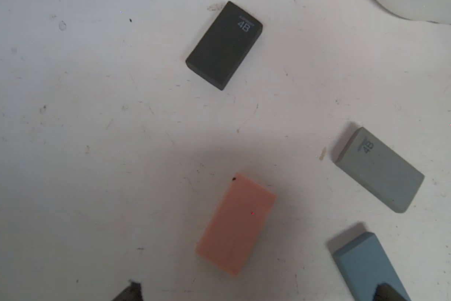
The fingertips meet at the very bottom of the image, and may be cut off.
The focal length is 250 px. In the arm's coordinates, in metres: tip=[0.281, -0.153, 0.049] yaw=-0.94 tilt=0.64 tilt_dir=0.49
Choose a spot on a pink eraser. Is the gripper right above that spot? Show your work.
Pink eraser: pixel (235, 224)
Going straight down, the gripper lands at: (246, 267)
Offset right in the image ≈ -0.006 m
Offset up in the image ≈ 0.022 m
Image right, in the arm's axes = (cos(yaw), sin(yaw)) = (cos(-0.94), sin(-0.94)) = (0.590, -0.808)
Image up, in the arm's axes = (-sin(yaw), cos(yaw)) = (0.808, 0.590)
Move = offset right × image right + offset up × image up = -0.006 × (0.590, -0.808) + 0.022 × (0.808, 0.590) = (0.014, 0.018) m
Goal = tip + move = (0.281, -0.153) + (0.014, 0.018) = (0.295, -0.135) m
Distance to move = √(0.014² + 0.018²) = 0.023 m
Lined up (within 0.02 m)? 0.023 ≥ 0.02, so no
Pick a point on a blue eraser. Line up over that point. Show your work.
Blue eraser: pixel (360, 268)
Going straight down, the gripper lands at: (246, 267)
Offset right in the image ≈ 0.059 m
Offset up in the image ≈ 0.000 m
Image right, in the arm's axes = (cos(yaw), sin(yaw)) = (cos(-0.94), sin(-0.94)) = (0.590, -0.808)
Image up, in the arm's axes = (-sin(yaw), cos(yaw)) = (0.808, 0.590)
Move = offset right × image right + offset up × image up = 0.059 × (0.590, -0.808) + 0.000 × (0.808, 0.590) = (0.035, -0.048) m
Goal = tip + move = (0.281, -0.153) + (0.035, -0.048) = (0.316, -0.201) m
Distance to move = √(0.035² + (-0.048)²) = 0.059 m
Already lined up (within 0.02 m)? 0.059 ≥ 0.02, so no
